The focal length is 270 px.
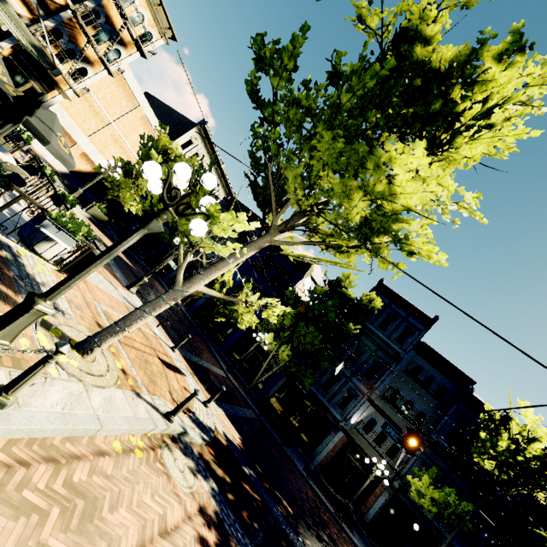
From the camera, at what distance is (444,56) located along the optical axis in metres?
4.54

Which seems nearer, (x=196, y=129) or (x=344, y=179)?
(x=344, y=179)

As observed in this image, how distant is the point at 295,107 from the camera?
13.3 ft

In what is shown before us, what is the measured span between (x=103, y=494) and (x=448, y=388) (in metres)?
22.4

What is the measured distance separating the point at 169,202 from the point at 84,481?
3736 mm

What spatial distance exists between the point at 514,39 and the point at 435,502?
17.8 metres

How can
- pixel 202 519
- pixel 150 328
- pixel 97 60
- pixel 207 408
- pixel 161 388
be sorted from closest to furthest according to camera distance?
pixel 202 519 < pixel 161 388 < pixel 207 408 < pixel 150 328 < pixel 97 60

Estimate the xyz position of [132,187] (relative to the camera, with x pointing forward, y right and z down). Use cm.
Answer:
(1777, -919, -558)

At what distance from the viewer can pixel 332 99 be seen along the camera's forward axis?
3803mm

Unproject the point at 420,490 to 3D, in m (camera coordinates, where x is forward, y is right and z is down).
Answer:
(13.73, 7.40, 10.87)

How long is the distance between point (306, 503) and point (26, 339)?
12264 mm

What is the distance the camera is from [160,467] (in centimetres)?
488

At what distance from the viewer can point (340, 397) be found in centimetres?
2036

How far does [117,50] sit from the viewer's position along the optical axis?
1812cm

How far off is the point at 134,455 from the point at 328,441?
59.0 feet

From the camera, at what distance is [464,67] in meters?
4.48

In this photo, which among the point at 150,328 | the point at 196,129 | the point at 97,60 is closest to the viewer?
the point at 150,328

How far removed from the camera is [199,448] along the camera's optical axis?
22.2 feet

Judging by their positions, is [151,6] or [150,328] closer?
[150,328]

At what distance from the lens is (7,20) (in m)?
6.06

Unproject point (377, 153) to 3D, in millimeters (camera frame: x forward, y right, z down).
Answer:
(4086, 1551, -1794)

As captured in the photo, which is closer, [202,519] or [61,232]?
[202,519]

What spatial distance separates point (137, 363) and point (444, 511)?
1599 centimetres
